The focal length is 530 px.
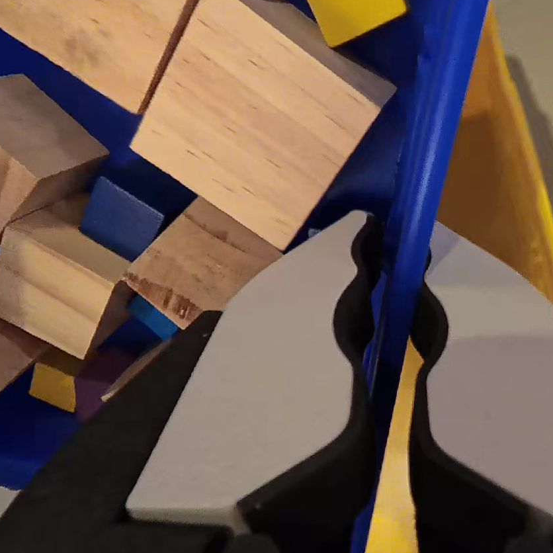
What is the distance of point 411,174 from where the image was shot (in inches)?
3.69

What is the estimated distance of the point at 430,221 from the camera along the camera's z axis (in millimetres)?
94

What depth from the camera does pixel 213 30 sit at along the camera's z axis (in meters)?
0.137

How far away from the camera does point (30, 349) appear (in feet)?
0.750

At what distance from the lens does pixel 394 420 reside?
0.907ft
